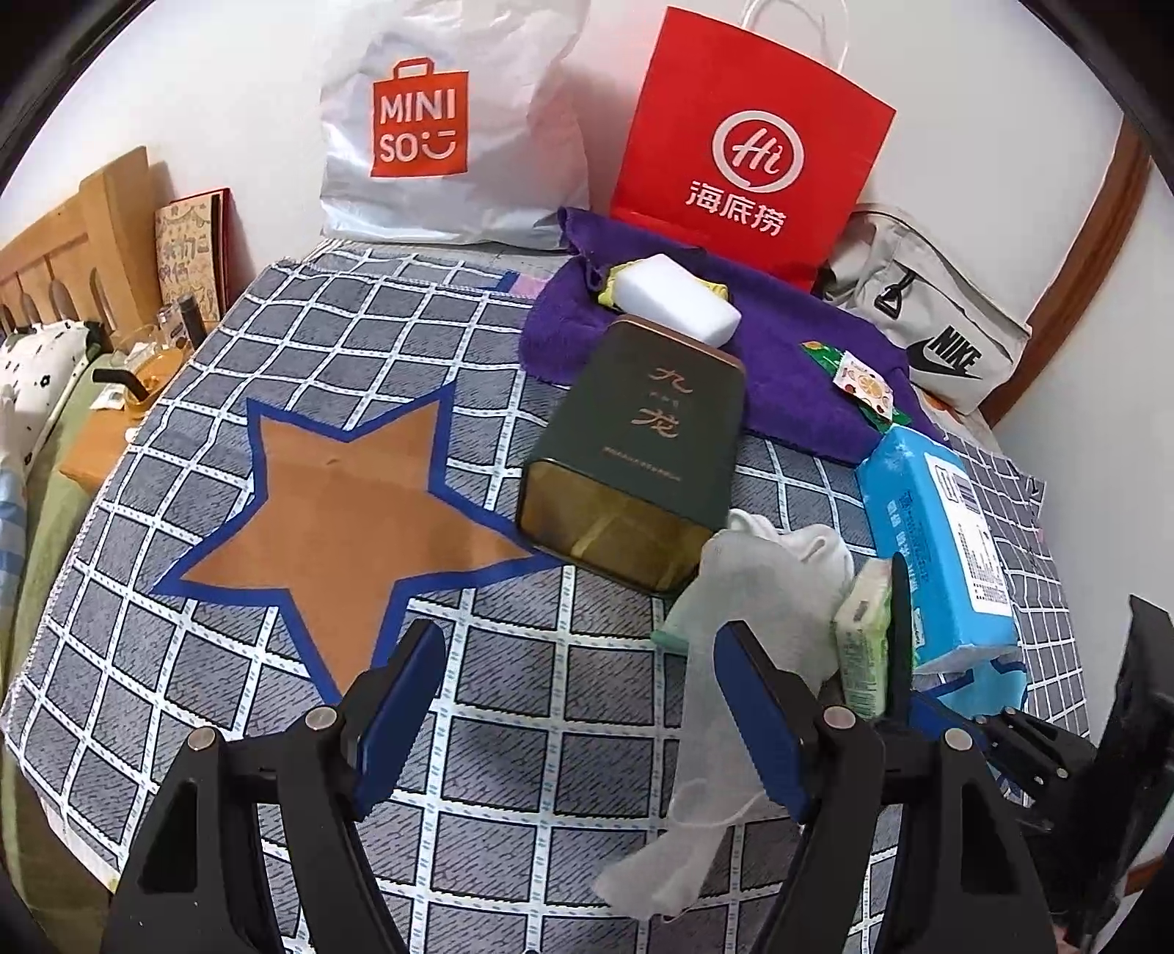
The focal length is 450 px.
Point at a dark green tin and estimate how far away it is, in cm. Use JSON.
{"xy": [646, 448], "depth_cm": 17.0}
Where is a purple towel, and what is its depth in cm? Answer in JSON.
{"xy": [800, 375], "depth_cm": 34.2}
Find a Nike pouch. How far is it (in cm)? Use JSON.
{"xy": [940, 331], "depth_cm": 36.2}
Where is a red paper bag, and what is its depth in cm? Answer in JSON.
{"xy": [749, 140], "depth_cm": 27.6}
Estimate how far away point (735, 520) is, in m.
0.176
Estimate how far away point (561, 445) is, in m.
0.165
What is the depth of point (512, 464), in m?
0.228
